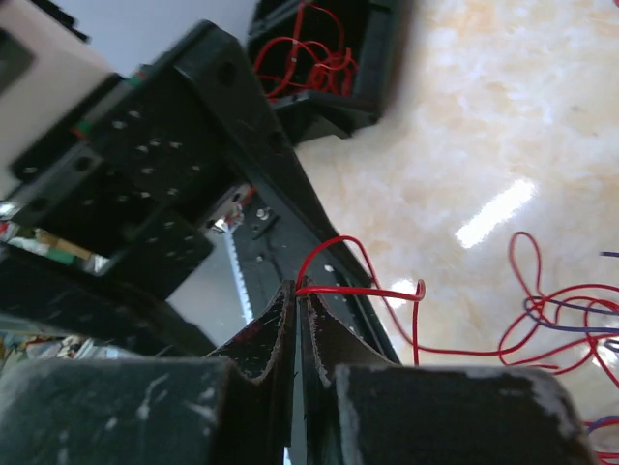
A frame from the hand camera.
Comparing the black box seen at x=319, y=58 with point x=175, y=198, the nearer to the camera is point x=175, y=198.
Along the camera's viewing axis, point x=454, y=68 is 31.6 centimetres out.
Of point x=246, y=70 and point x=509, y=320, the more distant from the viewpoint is point x=509, y=320.
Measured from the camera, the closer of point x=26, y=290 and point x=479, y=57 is point x=26, y=290.
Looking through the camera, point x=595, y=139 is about 22.8 centimetres away.
